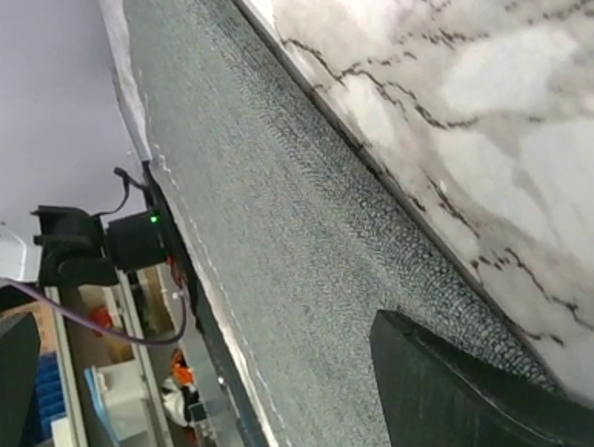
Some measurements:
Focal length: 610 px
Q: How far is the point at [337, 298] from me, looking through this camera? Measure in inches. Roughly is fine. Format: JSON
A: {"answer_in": 7}
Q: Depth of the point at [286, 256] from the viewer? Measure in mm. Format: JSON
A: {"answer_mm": 225}
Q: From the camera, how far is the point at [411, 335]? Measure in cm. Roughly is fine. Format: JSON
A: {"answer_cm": 12}
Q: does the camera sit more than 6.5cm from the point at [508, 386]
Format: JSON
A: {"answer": true}
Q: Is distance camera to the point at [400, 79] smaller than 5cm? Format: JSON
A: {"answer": false}
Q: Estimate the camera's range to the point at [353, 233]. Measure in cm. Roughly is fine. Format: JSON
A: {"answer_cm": 16}
